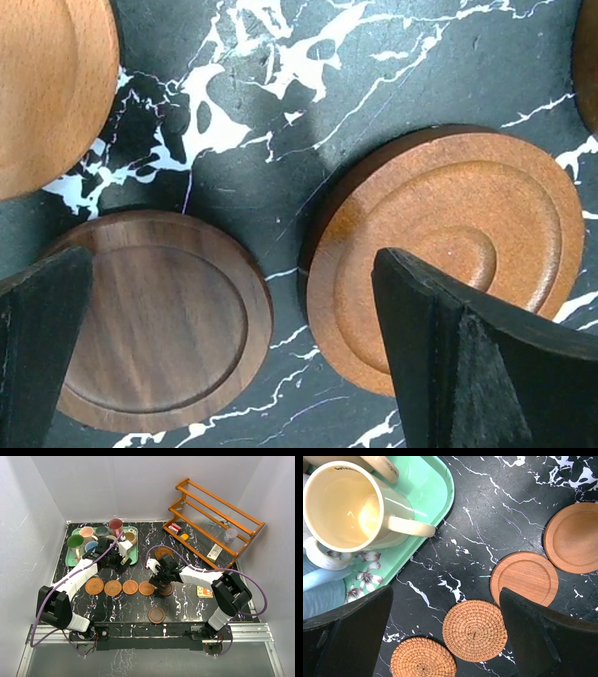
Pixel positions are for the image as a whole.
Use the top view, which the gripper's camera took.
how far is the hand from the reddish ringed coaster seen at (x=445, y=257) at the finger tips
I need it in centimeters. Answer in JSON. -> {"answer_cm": 8.3}
